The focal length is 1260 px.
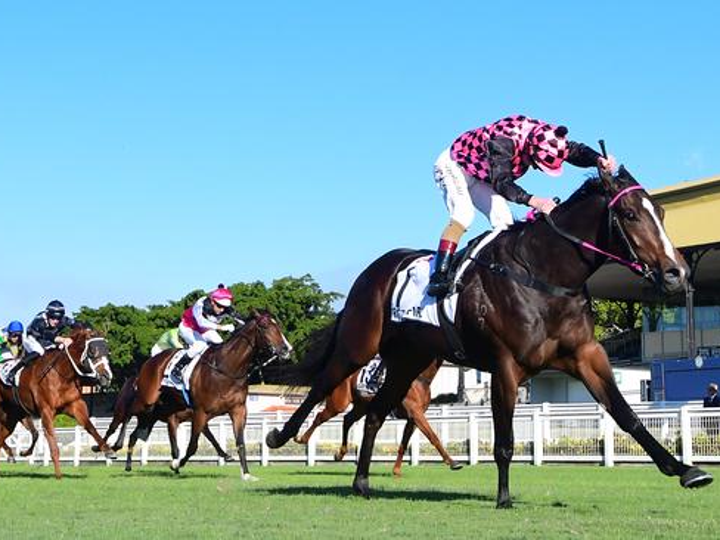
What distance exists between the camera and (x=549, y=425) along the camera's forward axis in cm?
2449

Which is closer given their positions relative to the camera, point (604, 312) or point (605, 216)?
point (605, 216)

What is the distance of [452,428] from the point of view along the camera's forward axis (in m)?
25.6

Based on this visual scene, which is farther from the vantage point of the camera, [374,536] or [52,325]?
[52,325]

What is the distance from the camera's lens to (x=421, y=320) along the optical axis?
1056cm

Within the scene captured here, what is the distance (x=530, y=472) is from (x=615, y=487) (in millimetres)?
5706

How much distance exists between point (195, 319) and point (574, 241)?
38.7ft

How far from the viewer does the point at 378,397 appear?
1161 cm

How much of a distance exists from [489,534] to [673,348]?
166 ft

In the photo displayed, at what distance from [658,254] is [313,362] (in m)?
3.84

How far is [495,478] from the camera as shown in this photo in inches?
662

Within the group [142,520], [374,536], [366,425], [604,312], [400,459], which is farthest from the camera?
[604,312]

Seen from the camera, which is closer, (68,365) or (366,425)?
(366,425)

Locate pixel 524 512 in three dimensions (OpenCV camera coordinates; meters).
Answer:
(1.18, 1.75, 9.10)

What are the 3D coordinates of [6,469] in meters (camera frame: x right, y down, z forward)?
(-6.35, 3.59, 22.38)

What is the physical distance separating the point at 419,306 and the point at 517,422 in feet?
48.4

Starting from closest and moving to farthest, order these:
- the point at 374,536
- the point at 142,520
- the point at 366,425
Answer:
the point at 374,536 → the point at 142,520 → the point at 366,425

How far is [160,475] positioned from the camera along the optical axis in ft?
62.2

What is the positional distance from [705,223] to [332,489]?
117 feet

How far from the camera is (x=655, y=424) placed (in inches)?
907

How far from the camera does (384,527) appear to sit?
7966 mm

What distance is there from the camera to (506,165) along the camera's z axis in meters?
10.2

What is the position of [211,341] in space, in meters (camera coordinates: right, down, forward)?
(-2.38, 1.15, 20.09)
